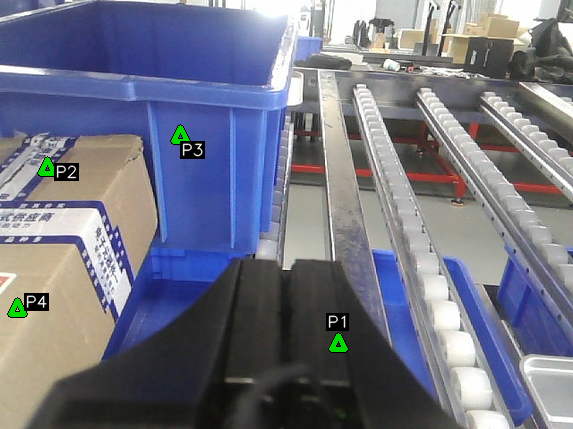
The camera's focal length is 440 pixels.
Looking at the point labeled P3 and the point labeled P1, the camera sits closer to the point labeled P1.
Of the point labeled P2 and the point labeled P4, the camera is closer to the point labeled P4.
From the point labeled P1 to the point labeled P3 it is 11 inches.
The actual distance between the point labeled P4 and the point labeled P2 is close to 5 inches.
